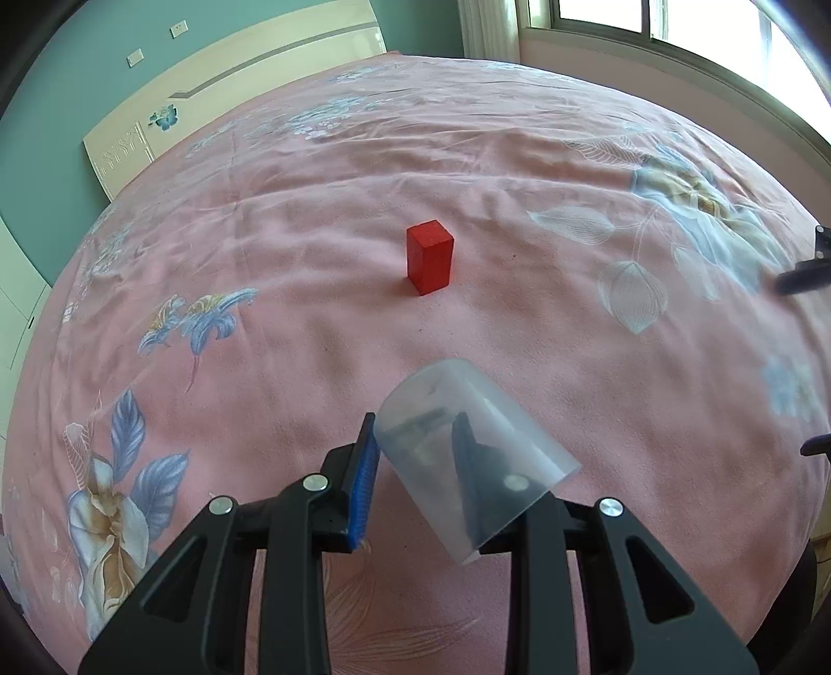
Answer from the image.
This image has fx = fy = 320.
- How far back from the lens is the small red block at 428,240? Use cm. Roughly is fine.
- 17 cm.
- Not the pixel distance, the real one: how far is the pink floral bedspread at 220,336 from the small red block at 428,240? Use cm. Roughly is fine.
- 15 cm.
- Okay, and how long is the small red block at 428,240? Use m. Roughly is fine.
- 0.04 m.
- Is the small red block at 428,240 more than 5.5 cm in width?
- No.
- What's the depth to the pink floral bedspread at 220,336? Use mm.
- 185 mm.
